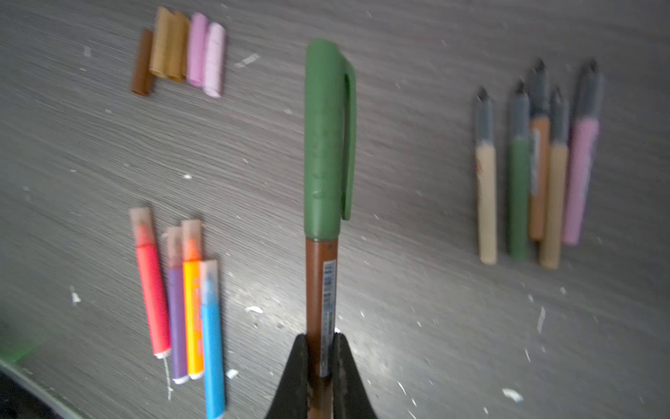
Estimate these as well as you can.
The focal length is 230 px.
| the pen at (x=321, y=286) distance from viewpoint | 0.081 m |
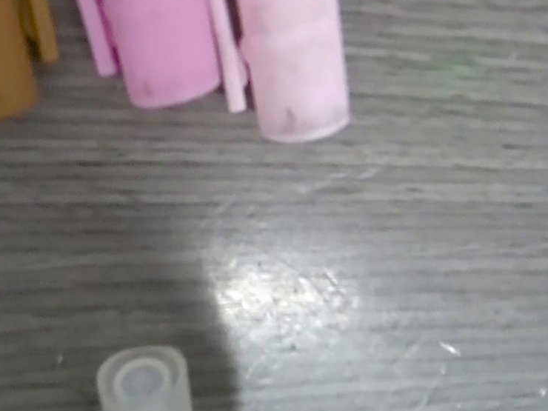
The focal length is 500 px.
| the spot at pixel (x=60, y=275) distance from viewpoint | 0.079 m |
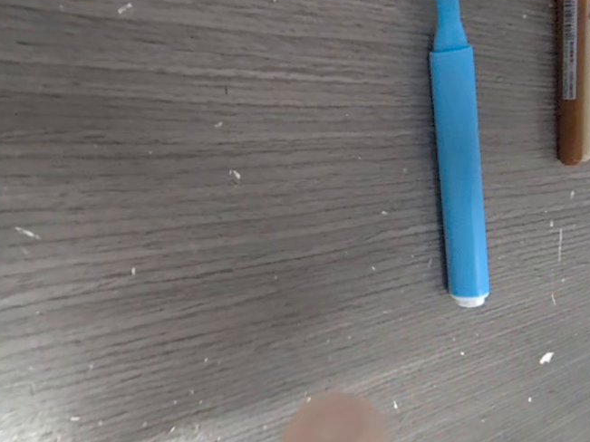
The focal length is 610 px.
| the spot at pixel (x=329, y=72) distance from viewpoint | 0.198 m |
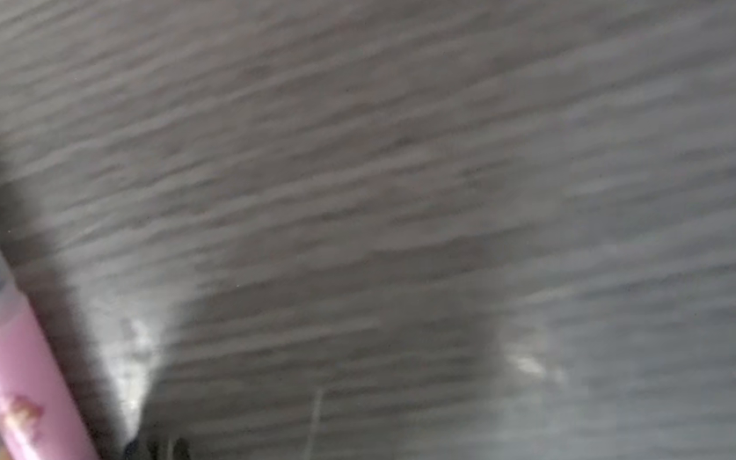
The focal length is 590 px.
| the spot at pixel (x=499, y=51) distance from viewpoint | 0.073 m |
